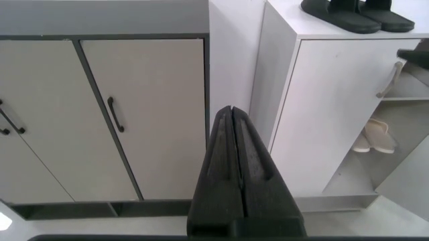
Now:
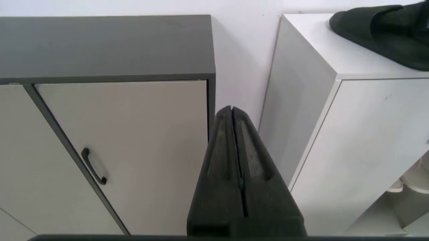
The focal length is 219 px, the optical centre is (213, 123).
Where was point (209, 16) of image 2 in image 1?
[207, 0]
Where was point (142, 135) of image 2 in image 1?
[155, 87]
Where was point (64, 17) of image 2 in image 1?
out of view
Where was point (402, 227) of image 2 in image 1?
[374, 189]
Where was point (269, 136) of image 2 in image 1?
[257, 105]
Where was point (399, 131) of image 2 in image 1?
[352, 86]
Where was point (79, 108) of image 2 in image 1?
[109, 63]
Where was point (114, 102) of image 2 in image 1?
[135, 57]
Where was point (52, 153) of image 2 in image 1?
[85, 102]
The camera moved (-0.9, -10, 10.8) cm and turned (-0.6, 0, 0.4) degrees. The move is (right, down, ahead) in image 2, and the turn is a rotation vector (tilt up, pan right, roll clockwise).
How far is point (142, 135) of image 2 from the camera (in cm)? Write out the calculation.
In image 1: (155, 87)
Lens distortion: small
Without the rotation = (155, 87) rotated by (0.6, 0, -0.4) degrees = (155, 85)
Disparity in y = 85 - 135 = -50 px
Pixels from centre = 85 - 123 = -38 px
Depth = (focal length * move down - pixels from centre * move ahead) / disparity = (219 * (-10) - (-38) * 10.8) / (-50) = (-2190 - (-410.4)) / (-50) = -1779.6 / (-50) = 35.6 cm
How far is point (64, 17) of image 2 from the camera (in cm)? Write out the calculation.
In image 1: out of view, so can't triangulate
Depth by eye: about 45.1 cm
